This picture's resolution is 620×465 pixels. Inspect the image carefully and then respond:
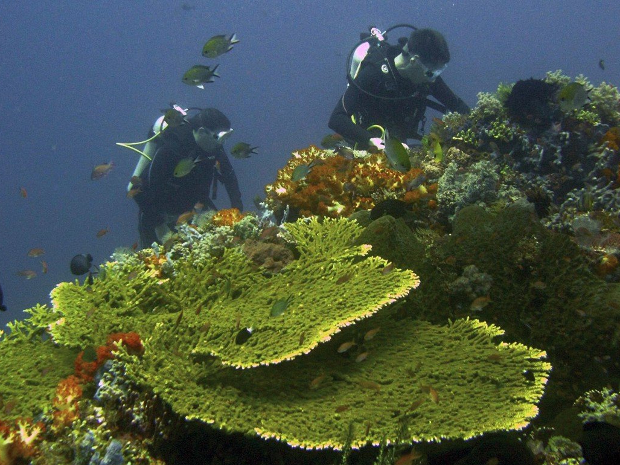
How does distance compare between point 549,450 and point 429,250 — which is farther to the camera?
point 429,250

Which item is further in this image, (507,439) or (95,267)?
(95,267)

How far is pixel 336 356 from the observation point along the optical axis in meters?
3.23

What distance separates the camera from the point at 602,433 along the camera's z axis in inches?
102

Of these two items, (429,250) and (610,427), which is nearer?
(610,427)

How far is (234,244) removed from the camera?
494cm

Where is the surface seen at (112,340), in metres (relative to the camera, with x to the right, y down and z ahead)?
(-1.51, 0.83, 3.22)

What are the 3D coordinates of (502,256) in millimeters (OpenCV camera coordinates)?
(1846, 228, 3792)

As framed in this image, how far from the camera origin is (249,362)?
2.78m

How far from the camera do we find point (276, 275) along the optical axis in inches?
155

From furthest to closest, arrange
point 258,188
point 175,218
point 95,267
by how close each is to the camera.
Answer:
point 258,188 → point 175,218 → point 95,267

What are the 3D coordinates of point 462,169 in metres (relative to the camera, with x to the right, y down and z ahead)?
(2.26, -0.93, 5.92)

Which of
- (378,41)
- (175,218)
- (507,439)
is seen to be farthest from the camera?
(175,218)

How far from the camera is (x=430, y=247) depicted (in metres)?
4.13

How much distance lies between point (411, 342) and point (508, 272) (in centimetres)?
121

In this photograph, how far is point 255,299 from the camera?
362 centimetres

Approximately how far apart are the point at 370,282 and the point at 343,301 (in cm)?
33

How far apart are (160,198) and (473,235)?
9601 millimetres

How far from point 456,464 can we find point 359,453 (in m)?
0.66

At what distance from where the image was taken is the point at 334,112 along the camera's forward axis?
30.4 ft

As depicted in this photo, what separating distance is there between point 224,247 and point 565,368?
365 centimetres

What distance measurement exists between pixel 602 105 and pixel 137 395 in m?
8.37

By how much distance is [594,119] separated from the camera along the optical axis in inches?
257
